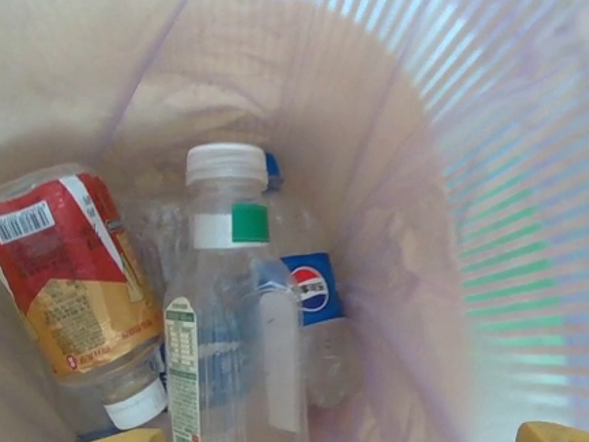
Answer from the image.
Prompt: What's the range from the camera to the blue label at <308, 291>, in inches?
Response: roughly 12.1 in

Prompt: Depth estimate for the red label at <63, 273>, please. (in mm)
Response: roughly 249 mm

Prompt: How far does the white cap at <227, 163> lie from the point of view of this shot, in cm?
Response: roughly 26.6 cm

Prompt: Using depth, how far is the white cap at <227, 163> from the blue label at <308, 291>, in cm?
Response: roughly 8.9 cm

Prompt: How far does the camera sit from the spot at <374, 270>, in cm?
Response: roughly 27.1 cm

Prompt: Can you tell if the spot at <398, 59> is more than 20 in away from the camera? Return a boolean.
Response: false

